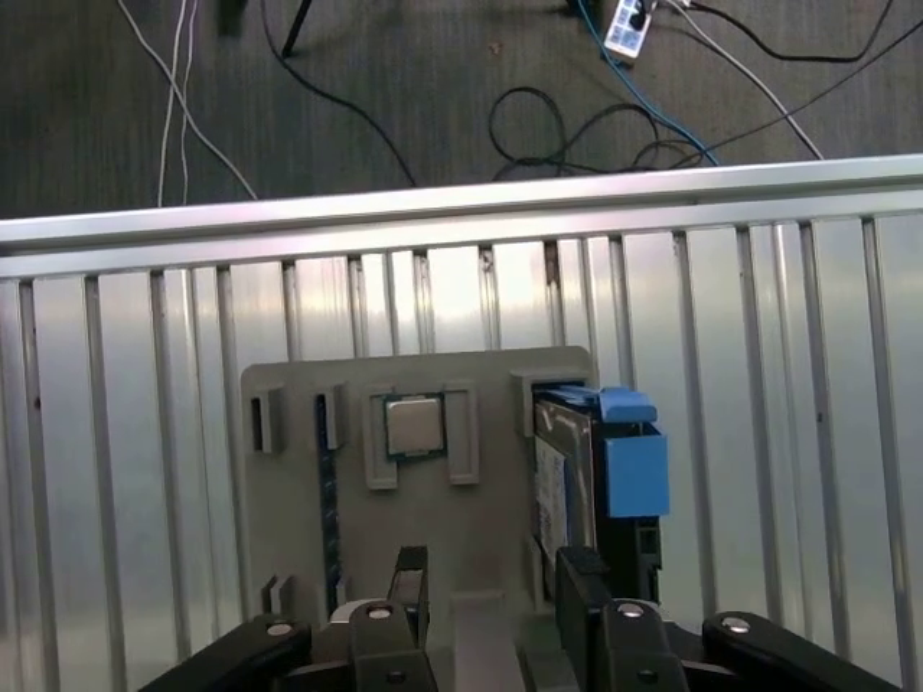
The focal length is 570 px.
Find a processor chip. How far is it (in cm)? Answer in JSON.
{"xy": [414, 426], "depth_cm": 32.8}
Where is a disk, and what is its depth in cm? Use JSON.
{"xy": [568, 460], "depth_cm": 22.3}
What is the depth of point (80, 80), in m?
1.199
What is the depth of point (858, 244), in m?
0.354
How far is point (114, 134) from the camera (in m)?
1.197
